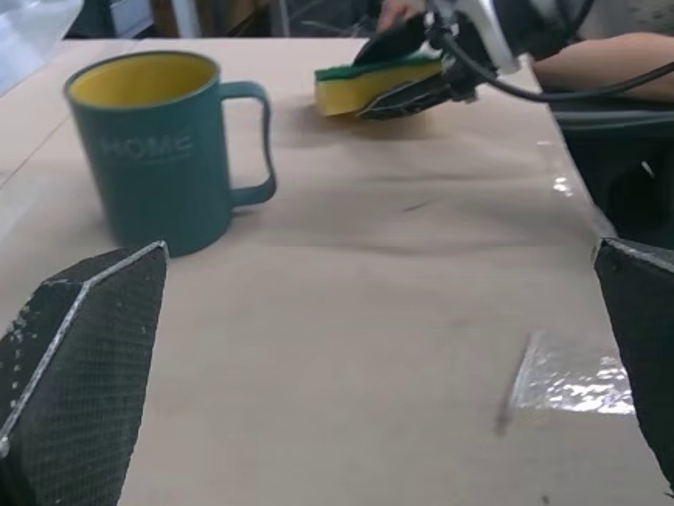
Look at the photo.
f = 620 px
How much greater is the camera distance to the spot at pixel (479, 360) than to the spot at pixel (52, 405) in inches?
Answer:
8.5 inches
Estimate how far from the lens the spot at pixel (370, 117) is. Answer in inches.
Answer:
18.3 inches
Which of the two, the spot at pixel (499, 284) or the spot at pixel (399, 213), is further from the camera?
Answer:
the spot at pixel (399, 213)
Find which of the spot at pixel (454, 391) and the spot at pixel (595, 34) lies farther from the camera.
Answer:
the spot at pixel (595, 34)
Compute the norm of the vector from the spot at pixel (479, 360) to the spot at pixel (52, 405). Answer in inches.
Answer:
9.3 inches
